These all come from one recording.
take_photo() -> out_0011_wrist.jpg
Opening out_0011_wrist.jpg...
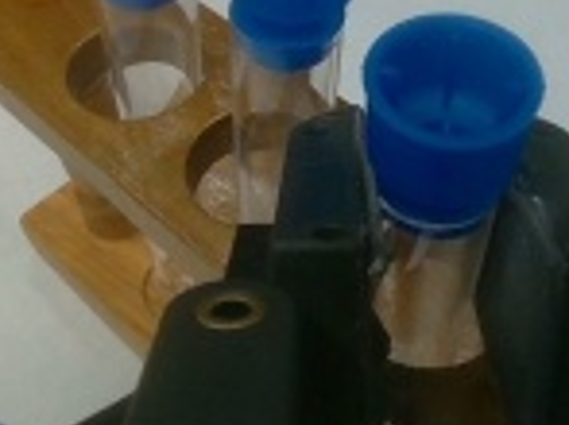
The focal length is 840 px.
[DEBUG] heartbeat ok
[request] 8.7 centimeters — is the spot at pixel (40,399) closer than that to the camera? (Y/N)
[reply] N.
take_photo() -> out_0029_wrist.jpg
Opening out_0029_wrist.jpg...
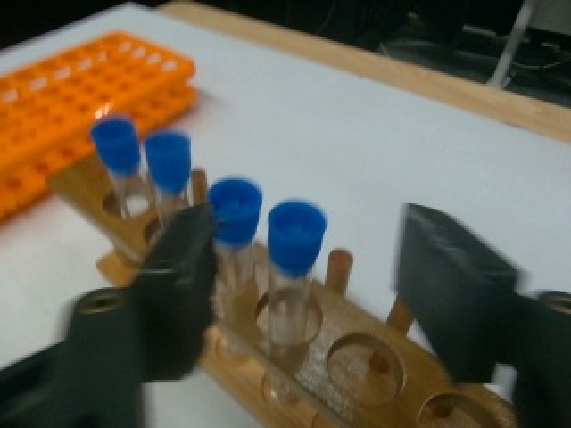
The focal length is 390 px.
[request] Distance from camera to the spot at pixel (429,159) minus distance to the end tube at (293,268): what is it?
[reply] Subtracting the depth of the end tube at (293,268) from that of the spot at pixel (429,159) gives 21.1 centimeters.
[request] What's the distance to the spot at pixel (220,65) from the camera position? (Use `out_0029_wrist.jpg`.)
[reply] The spot at pixel (220,65) sits 43.8 centimeters from the camera.
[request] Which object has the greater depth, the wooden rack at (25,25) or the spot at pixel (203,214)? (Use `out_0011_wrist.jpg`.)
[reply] In terms of distance to the camera, between the wooden rack at (25,25) and the spot at pixel (203,214) the larger belongs to the wooden rack at (25,25).
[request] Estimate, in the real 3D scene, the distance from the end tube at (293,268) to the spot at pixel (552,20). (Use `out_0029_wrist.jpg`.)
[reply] The straight-line distance between the end tube at (293,268) and the spot at pixel (552,20) is 172.0 centimeters.
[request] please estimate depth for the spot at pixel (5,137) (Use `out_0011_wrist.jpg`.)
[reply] In camera coordinates, the spot at pixel (5,137) has a depth of 24.4 centimeters.
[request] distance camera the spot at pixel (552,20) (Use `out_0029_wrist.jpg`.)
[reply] As far as I can tell, the spot at pixel (552,20) is 138.4 centimeters from the camera.
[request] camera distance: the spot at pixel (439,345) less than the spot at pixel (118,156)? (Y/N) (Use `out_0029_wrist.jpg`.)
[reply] Y.
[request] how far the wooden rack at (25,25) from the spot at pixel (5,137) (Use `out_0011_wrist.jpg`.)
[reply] The segment joining the wooden rack at (25,25) and the spot at pixel (5,137) has a length of 10.7 centimeters.
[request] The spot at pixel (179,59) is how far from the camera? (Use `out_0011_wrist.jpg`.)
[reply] Along the camera's viewing axis, the spot at pixel (179,59) is 12.3 centimeters out.
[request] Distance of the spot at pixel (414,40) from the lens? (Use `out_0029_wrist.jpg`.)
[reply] The z-distance from the camera to the spot at pixel (414,40) is 193.8 centimeters.
